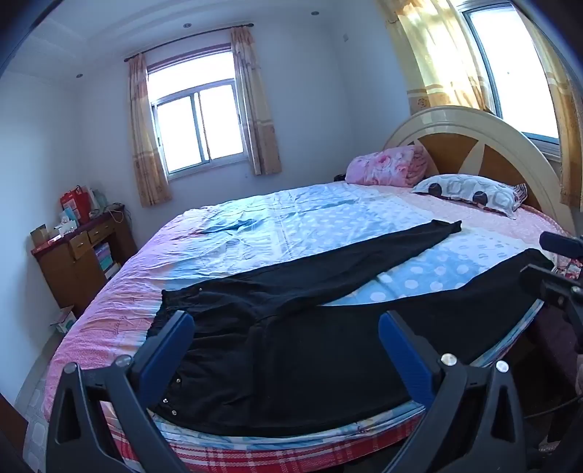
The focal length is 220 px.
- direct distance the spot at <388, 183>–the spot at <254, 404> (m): 1.37
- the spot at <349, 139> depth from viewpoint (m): 2.37
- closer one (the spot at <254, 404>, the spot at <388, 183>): spot at <254, 404>
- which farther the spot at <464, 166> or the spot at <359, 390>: spot at <464, 166>
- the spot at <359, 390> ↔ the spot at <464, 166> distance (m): 1.44
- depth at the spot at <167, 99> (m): 1.88
